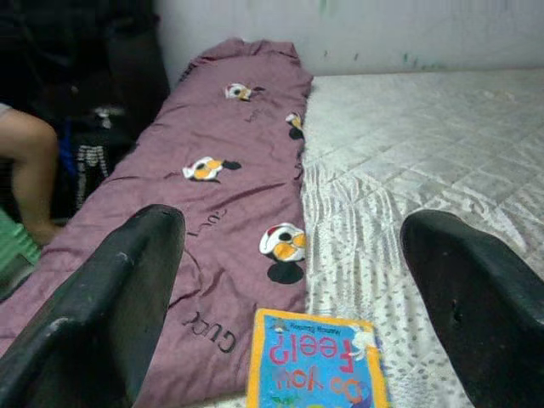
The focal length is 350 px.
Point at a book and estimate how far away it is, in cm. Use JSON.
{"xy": [312, 361], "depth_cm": 41.7}
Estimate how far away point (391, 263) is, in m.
0.559
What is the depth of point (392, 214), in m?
0.657
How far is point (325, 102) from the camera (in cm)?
112.9
